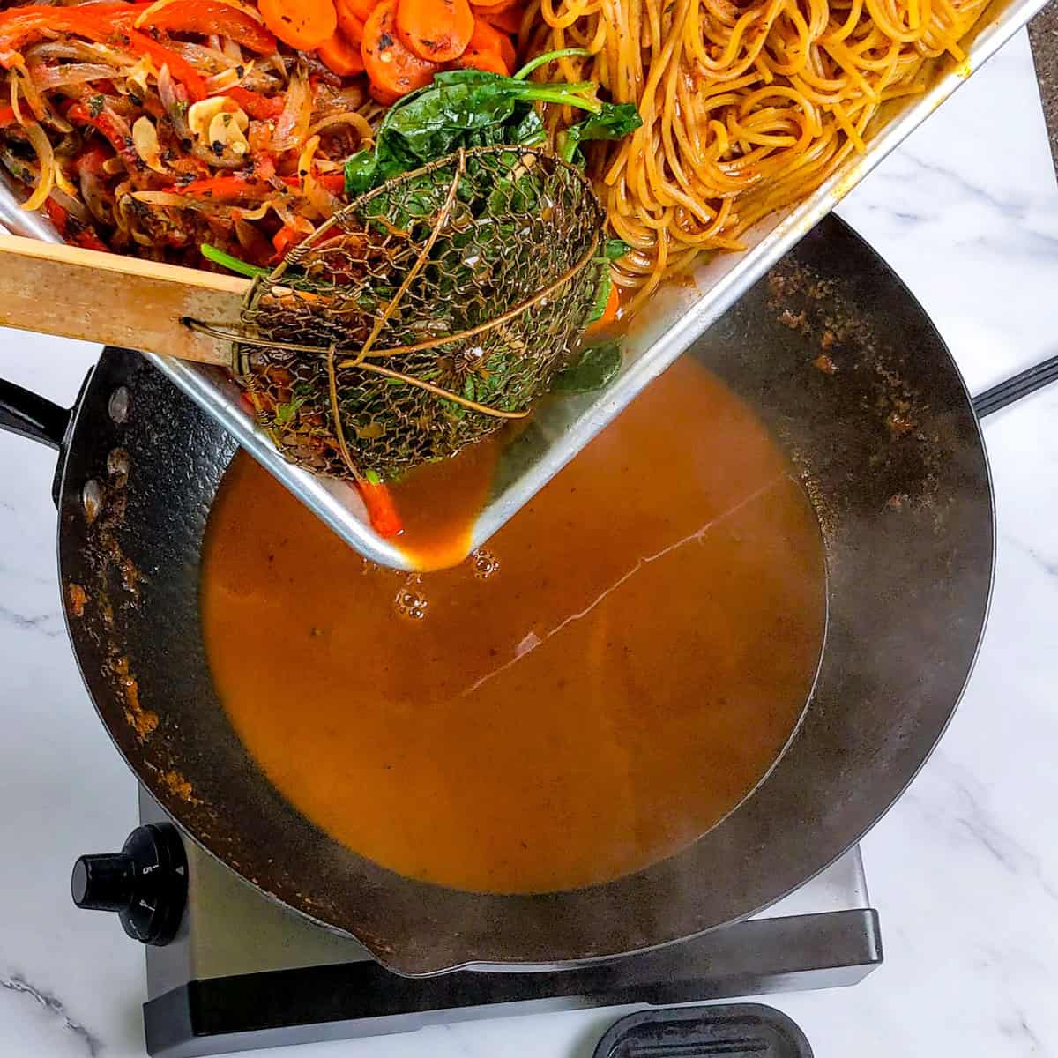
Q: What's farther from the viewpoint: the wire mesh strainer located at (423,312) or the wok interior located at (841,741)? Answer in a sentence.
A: For the wire mesh strainer located at (423,312) versus the wok interior located at (841,741), the deeper object is the wok interior.
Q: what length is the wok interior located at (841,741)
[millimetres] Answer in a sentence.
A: From one end to the other, the wok interior located at (841,741) is roughly 347 millimetres.
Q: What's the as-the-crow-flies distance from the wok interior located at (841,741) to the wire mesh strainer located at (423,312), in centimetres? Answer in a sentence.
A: The wok interior located at (841,741) and the wire mesh strainer located at (423,312) sit about 26.9 centimetres from each other.
